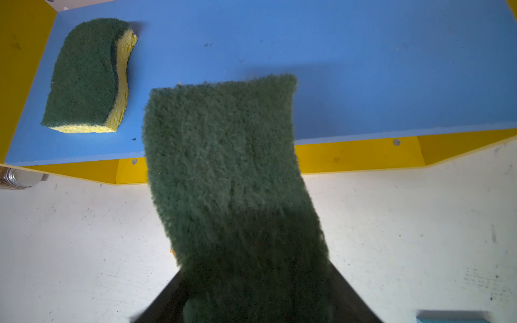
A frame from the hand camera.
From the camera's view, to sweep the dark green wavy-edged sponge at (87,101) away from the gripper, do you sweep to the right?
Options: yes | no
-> no
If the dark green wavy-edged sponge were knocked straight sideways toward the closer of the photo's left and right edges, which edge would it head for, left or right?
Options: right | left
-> left
